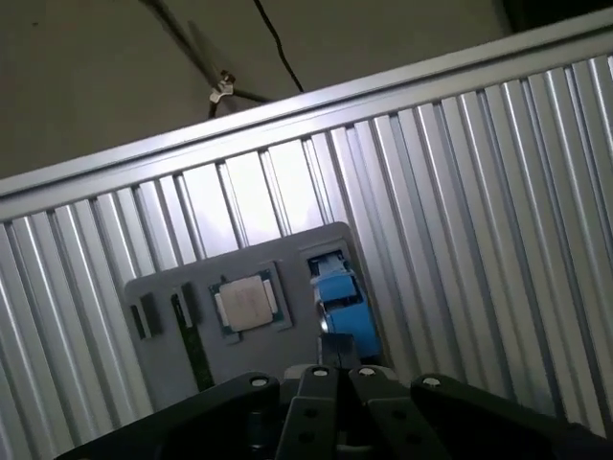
**Question:** Point (493, 172) or the disk at (340, 298): which one is nearer the camera?
[1] point (493, 172) [2] the disk at (340, 298)
**Answer:** [2] the disk at (340, 298)

**Question:** Looking at this photo, what's the depth of point (410, 125)?
[1] 630 mm [2] 174 mm [3] 331 mm
**Answer:** [3] 331 mm

**Question:** Range to point (555, 90)?
[1] 601 mm [2] 1096 mm [3] 330 mm [4] 1997 mm
**Answer:** [3] 330 mm

